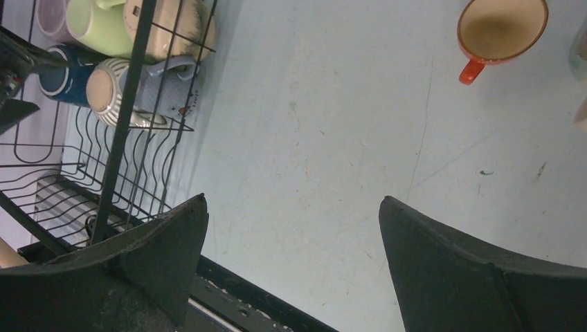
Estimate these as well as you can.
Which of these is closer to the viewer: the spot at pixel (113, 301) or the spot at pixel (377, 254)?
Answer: the spot at pixel (113, 301)
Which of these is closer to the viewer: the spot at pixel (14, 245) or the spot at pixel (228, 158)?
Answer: the spot at pixel (228, 158)
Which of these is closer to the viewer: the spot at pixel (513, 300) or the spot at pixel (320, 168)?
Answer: the spot at pixel (513, 300)
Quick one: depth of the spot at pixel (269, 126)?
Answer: ~16.4 inches
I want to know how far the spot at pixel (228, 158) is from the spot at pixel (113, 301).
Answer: ~15.2 inches
